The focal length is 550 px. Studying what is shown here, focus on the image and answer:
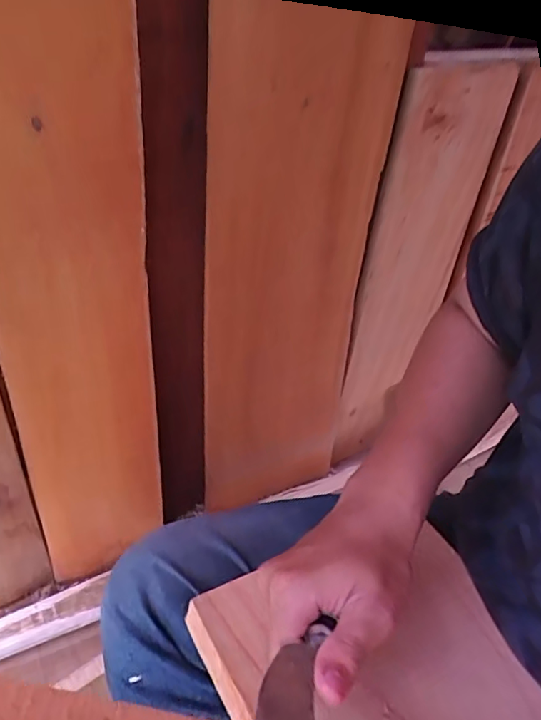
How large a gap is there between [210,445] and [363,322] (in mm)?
215

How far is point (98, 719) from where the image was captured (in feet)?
0.70

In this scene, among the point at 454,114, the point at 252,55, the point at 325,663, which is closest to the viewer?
the point at 325,663

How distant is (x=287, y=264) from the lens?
504 millimetres

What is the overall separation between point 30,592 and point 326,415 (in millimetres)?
374

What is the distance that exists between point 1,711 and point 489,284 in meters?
0.34

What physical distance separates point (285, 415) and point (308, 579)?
13.90 inches

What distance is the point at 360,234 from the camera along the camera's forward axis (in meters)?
0.53

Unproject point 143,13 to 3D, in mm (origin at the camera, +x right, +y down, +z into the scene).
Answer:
(-77, -209, 332)

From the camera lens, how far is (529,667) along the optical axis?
1.126ft

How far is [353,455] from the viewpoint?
2.454 feet

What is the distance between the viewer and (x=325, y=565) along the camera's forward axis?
11.05 inches

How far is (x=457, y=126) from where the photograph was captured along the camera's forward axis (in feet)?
1.68

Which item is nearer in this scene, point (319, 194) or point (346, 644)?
point (346, 644)

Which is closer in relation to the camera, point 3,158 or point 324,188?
point 3,158

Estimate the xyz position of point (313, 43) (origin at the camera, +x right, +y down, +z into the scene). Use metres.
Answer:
(0.031, -0.230, 0.400)

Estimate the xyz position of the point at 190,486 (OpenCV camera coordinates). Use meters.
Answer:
(-0.090, 0.143, 0.622)

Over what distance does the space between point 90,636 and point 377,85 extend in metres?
0.57

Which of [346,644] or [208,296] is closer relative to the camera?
[346,644]

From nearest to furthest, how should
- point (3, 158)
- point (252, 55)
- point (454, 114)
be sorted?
point (3, 158) → point (252, 55) → point (454, 114)

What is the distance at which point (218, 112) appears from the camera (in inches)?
15.34

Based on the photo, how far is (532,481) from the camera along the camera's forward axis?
13.62 inches

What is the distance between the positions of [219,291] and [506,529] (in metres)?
0.29
